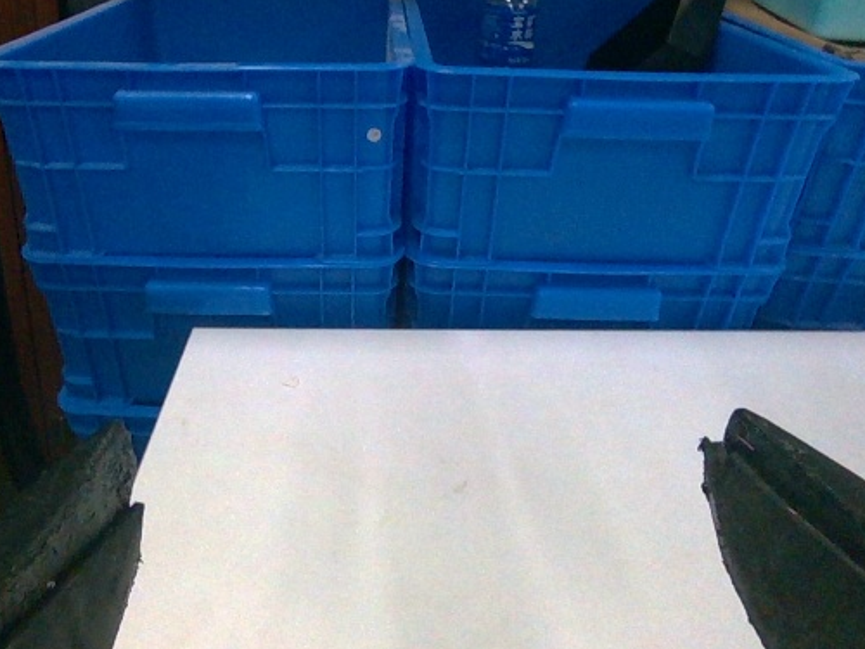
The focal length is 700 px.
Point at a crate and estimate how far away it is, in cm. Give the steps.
Position in the image: (180, 122)
Edges: (1, 120), (403, 126)
Span in the image = √((403 − 1)² + (126 − 120)²) = 402 px
True span ≈ 29.4 cm
Distance = focal length × true span / span in the image = 700 × 29.4 / 402 = 51.2 cm
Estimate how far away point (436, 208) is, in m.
0.554
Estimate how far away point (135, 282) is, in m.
0.574
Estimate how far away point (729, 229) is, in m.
0.553
